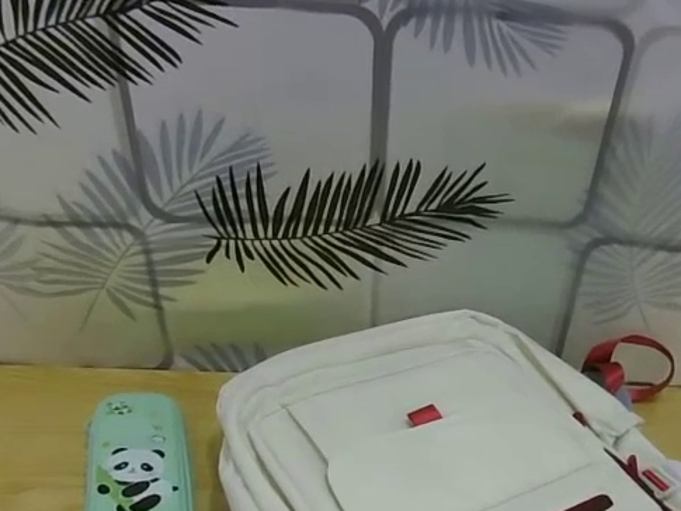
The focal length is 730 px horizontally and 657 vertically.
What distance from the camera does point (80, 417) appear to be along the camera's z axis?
0.689 m

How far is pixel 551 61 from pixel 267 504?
0.426m

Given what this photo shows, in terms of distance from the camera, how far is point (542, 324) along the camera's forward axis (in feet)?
2.332

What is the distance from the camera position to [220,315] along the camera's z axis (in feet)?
2.387

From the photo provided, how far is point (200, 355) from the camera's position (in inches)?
29.82

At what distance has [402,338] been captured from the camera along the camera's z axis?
26.81 inches

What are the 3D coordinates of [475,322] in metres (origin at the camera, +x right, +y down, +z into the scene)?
(0.133, 0.073, 0.700)

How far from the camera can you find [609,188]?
0.620 m

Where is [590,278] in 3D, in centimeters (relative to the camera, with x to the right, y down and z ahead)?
(23.9, 2.4, 67.4)

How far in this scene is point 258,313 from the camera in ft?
2.384

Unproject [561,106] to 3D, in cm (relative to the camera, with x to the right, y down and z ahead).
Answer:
(17.9, -13.3, 58.9)

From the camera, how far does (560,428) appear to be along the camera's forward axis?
57.4 cm

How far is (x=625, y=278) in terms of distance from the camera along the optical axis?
658 mm
